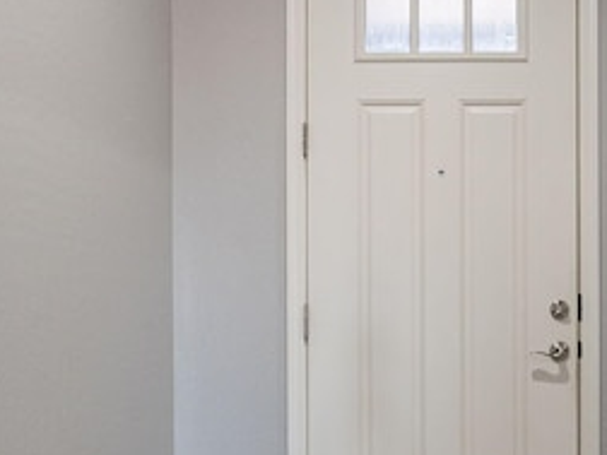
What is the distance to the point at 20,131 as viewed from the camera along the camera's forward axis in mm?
1929

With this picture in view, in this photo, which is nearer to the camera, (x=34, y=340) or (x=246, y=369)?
(x=34, y=340)

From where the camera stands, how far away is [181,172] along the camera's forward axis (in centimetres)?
298

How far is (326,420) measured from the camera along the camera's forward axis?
2.86 m

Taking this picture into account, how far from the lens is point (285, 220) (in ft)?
9.60

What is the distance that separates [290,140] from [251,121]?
5.6 inches

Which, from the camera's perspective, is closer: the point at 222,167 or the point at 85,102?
the point at 85,102

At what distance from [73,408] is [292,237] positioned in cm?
100

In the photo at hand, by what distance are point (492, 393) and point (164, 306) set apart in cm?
108

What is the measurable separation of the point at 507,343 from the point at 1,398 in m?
1.59

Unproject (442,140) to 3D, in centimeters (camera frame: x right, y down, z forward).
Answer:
(45, -28, 287)

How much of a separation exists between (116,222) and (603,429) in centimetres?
161

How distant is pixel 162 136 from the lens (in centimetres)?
288

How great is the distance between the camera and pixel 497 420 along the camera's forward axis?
277 centimetres

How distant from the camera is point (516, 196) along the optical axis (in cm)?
282

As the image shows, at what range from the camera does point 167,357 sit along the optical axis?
9.41ft

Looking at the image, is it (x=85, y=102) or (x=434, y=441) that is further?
(x=434, y=441)

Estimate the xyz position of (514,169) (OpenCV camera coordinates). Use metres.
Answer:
(0.69, -0.19, 2.83)

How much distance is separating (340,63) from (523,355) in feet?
3.68

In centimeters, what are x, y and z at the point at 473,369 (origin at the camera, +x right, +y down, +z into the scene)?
(55, 46, 280)

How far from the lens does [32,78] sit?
1.99m
